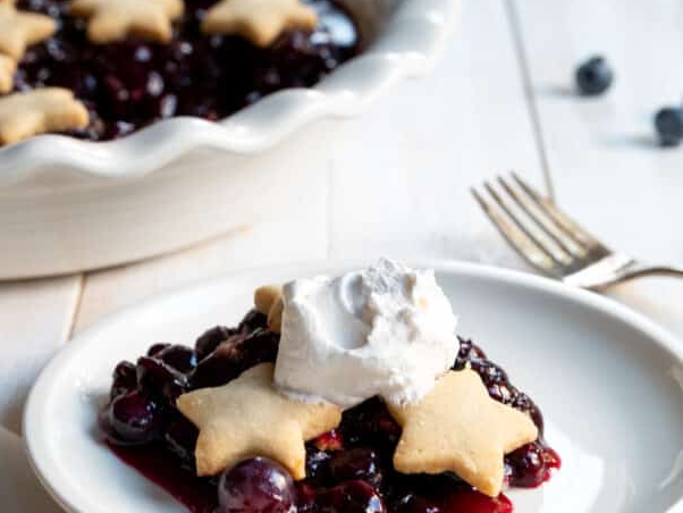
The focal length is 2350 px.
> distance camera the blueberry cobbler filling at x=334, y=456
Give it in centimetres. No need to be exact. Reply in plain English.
It's 60 cm away.
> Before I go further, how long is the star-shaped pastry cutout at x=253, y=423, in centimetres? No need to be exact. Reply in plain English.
Around 4 cm, longest side.
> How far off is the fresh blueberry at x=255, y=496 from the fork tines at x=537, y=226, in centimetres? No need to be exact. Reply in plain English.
22 cm or so.
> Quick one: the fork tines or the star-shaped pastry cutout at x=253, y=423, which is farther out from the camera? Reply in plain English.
Farther: the fork tines
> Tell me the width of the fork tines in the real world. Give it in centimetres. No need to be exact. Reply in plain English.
The fork tines: about 2 cm.
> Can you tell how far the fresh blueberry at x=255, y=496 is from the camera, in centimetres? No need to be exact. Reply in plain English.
58 cm, roughly.
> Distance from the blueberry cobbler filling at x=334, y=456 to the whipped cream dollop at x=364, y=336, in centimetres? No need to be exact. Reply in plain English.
approx 3 cm
